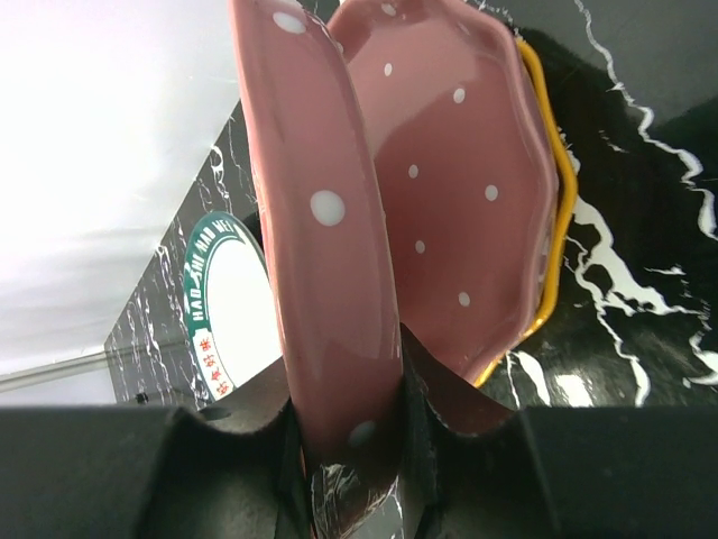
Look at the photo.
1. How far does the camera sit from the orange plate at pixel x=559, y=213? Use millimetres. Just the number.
161
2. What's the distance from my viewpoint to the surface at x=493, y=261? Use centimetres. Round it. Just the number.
17
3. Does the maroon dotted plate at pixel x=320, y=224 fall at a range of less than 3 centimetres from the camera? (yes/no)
no
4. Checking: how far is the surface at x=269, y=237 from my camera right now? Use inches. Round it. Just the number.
3
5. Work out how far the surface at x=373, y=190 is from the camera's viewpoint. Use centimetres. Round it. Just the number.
9
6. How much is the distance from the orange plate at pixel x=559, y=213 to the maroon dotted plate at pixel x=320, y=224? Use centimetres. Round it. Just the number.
11
